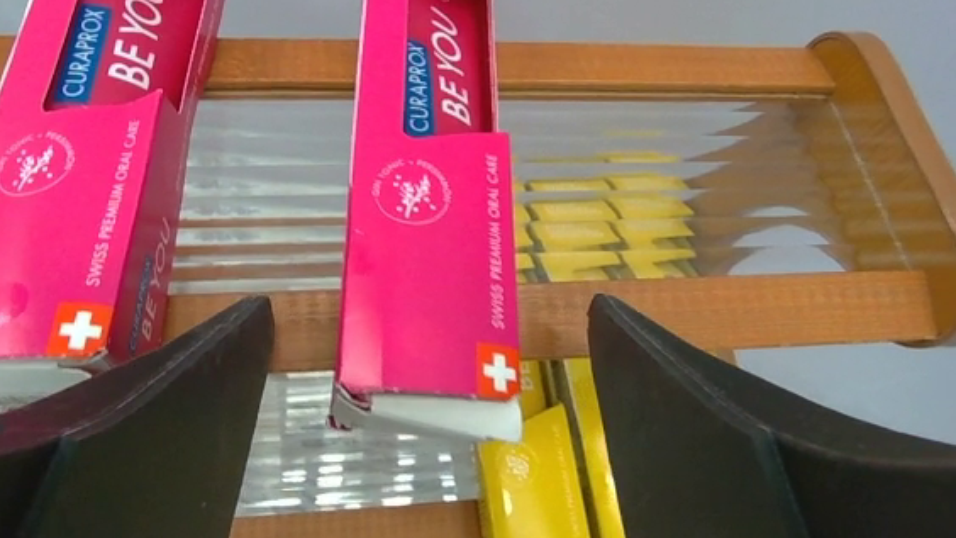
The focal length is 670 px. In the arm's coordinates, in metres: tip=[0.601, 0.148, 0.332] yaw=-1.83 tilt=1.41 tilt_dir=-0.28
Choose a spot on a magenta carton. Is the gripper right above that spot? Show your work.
Magenta carton: at (434, 150)
Spot straight below the gripper: (428, 310)
Error right in the image ~ 0.000 m
Error up in the image ~ 0.029 m
Image right, in the arm's axes = (cos(yaw), sin(yaw)) = (cos(-1.83), sin(-1.83)) = (-0.256, -0.967)
Image up, in the arm's axes = (-sin(yaw), cos(yaw)) = (0.967, -0.256)
Move = error right * image right + error up * image up = 0.000 * (-0.256, -0.967) + 0.029 * (0.967, -0.256) = (0.028, -0.007) m
Goal = tip + move = (0.601, 0.148) + (0.028, -0.007) = (0.629, 0.141) m
Length of the move = sqrt(0.028**2 + (-0.007)**2) = 0.029 m
Lined up (within 0.02 m)? 0.029 >= 0.02, so no
